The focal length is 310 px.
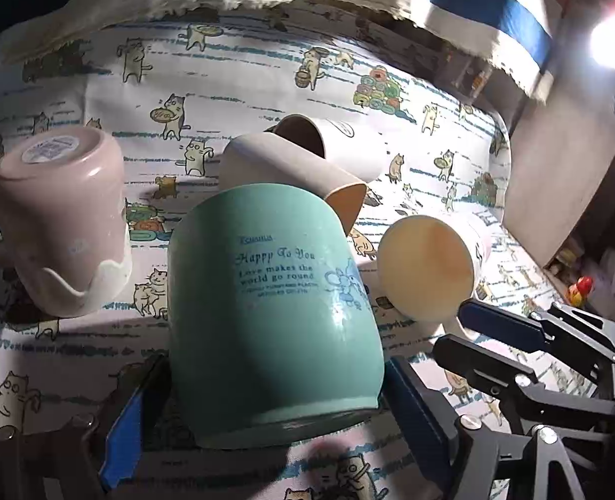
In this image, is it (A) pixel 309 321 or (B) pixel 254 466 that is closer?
(A) pixel 309 321

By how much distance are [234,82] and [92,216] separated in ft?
0.791

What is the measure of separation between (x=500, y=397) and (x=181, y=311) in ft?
0.454

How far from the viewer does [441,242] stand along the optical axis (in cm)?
19.1

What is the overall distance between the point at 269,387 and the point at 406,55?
59.9cm

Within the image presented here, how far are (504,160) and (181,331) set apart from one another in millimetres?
590

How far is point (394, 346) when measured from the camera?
0.657ft

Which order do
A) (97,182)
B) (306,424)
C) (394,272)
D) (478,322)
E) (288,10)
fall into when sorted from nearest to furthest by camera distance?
(306,424) → (97,182) → (478,322) → (394,272) → (288,10)

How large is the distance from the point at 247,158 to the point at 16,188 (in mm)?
161

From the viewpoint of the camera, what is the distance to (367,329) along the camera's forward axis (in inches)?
3.91

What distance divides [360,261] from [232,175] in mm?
128

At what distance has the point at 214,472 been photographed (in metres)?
0.109

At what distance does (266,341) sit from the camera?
8.2cm

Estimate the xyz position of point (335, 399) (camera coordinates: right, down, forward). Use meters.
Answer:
(0.009, 0.042, 0.079)

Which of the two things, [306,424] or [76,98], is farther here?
[76,98]

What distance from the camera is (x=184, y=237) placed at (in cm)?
11.3

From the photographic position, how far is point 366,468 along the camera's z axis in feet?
0.428

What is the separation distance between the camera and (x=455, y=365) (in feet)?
0.422

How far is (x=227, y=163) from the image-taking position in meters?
0.234

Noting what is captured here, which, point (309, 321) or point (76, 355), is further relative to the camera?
point (76, 355)

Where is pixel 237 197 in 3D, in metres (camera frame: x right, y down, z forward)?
(-0.027, -0.021, 0.116)

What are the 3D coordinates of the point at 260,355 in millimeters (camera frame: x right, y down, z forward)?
(-13, 29, 80)

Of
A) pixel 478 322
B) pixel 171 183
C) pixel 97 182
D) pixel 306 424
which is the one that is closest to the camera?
pixel 306 424
